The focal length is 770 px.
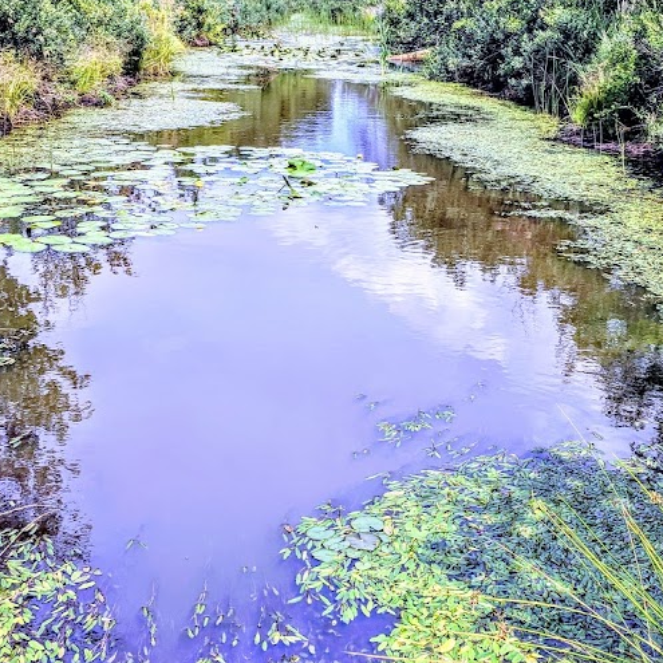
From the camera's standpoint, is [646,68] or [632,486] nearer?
[632,486]

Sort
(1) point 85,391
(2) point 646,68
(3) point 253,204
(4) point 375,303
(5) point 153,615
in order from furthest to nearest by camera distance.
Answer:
(2) point 646,68
(3) point 253,204
(4) point 375,303
(1) point 85,391
(5) point 153,615

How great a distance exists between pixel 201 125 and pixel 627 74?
15.5ft

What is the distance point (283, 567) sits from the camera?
2281 millimetres

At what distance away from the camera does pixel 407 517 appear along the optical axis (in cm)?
245

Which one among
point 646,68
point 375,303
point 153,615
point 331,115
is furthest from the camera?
point 331,115

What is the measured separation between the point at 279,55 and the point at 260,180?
1172cm

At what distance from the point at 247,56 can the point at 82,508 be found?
52.3 feet

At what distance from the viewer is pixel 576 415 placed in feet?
10.1

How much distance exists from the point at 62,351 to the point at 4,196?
263 cm

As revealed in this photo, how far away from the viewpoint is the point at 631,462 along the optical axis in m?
2.74

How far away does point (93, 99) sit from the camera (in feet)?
32.5

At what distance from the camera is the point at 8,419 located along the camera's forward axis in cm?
301

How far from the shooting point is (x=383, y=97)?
38.7 ft

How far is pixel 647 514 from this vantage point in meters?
2.42

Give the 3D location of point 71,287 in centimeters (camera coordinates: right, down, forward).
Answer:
(-146, -25, 436)

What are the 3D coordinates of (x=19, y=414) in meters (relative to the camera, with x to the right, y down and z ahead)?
(-1.21, 0.32, 3.05)

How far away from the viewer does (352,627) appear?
2054 millimetres

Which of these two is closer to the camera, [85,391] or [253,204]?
[85,391]

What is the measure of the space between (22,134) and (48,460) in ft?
20.0

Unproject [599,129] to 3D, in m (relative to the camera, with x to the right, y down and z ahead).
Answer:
(2.88, -2.18, 8.10)

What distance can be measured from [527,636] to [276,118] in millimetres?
8655

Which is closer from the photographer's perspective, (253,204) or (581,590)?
(581,590)
